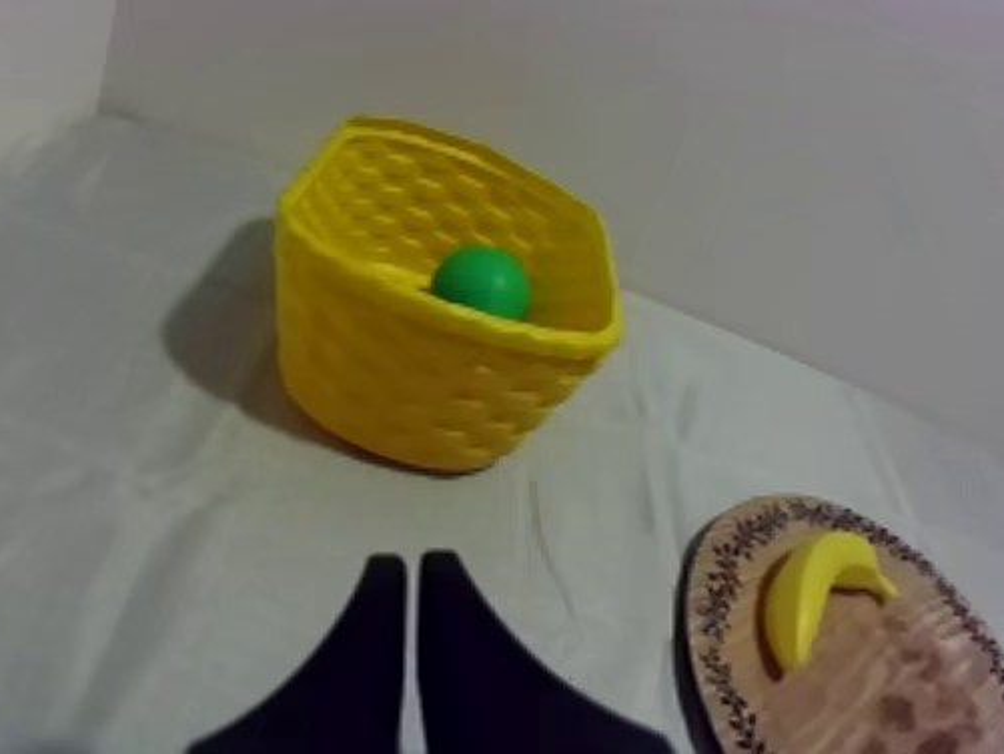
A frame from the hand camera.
The real width of the basket is roughly 17.1 cm.
Comparing the basket with the green round fruit, the nearer to the camera is the basket.
